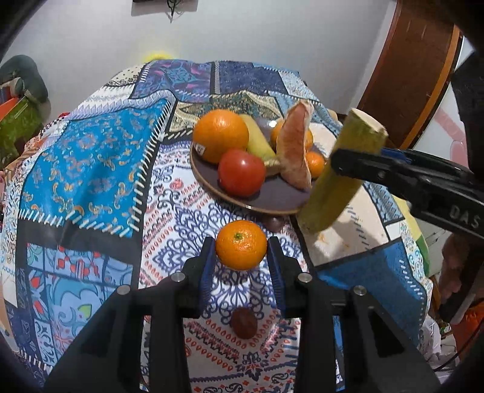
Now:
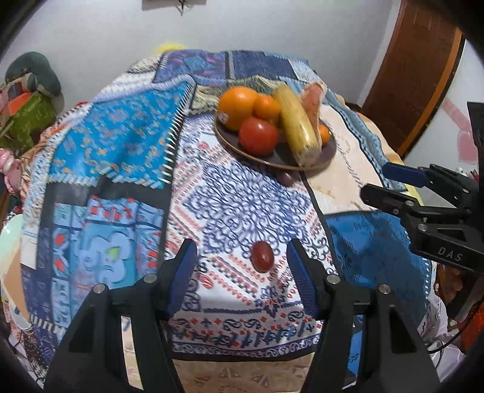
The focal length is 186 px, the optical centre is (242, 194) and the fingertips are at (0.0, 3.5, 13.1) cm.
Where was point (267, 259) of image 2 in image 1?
[249, 329]
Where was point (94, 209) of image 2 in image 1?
[61, 262]
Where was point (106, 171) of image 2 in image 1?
[70, 215]
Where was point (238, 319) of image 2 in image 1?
[219, 386]
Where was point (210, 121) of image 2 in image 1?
[186, 150]
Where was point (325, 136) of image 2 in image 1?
[317, 165]
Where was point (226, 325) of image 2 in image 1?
[206, 392]
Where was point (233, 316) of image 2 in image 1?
[213, 383]
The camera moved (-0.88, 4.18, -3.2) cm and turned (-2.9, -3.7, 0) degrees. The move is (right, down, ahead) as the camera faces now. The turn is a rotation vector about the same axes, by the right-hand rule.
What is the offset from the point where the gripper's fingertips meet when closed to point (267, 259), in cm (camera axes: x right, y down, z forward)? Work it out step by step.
Match in image 1: (249, 329)
Lens distortion: too large to triangulate
Estimated depth: about 15.2 cm
Right of the camera: about 2.1 cm
Down from the camera: about 5.6 cm
Offset = (right, down, depth) - fingertips = (2.1, 5.6, 15.2) - (0.0, 3.5, 13.1) = (2.1, 2.1, 2.1) cm
Between the fingers? no
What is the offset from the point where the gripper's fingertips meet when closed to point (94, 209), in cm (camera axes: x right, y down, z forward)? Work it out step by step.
Match in image 1: (61, 262)
Lens distortion: too large to triangulate
Estimated depth: about 14.4 cm
Right of the camera: about -15.0 cm
Down from the camera: about 1.5 cm
Offset = (right, down, depth) - fingertips = (-15.0, 1.5, 14.4) - (0.0, 3.5, 13.1) = (-15.0, -2.0, 1.3) cm
Between the fingers? no
